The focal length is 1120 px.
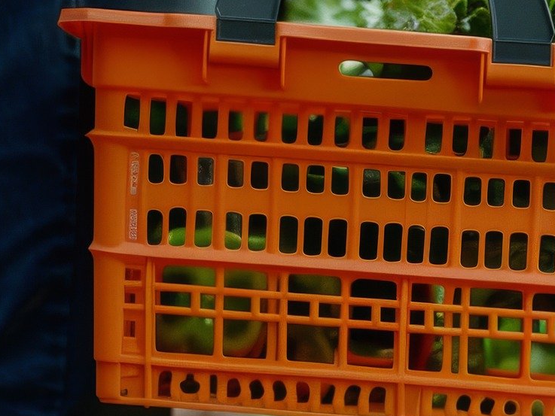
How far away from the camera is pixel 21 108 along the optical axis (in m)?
1.01

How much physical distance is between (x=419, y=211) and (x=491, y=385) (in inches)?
5.7

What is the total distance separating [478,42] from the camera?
2.56ft

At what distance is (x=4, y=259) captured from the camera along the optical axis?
1.05m

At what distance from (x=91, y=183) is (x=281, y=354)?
27 cm

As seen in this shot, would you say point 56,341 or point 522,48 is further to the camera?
point 56,341

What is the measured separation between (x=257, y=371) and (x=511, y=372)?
206 mm

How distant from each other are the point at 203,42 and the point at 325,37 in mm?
90

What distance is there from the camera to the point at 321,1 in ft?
4.16

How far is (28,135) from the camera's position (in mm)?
1019

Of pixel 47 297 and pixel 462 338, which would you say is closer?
pixel 462 338

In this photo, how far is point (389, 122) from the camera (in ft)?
2.74

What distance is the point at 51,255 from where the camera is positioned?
1.03 metres

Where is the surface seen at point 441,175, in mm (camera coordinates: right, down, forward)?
(132, -26, 896)

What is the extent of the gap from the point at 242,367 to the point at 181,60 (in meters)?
0.24

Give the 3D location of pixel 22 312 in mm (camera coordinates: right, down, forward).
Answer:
(-223, 91, 1039)

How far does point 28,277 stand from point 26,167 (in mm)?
98

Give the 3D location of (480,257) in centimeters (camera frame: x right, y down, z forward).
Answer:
(15, 4, 84)

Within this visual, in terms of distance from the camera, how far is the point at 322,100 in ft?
2.70

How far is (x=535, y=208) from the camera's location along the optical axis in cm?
82
